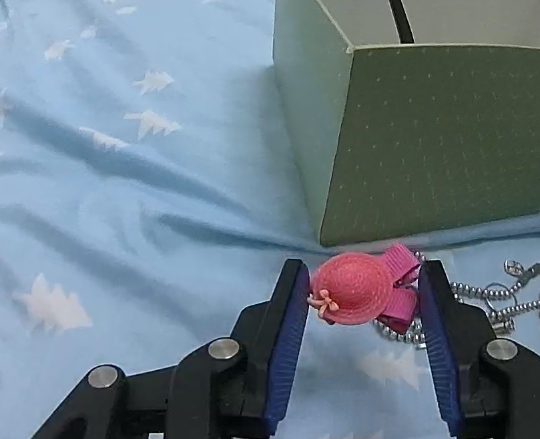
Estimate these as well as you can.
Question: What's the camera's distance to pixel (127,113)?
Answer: approx. 261 mm

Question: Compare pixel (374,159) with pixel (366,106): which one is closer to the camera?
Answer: pixel (366,106)

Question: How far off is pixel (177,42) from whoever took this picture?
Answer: approx. 324 mm

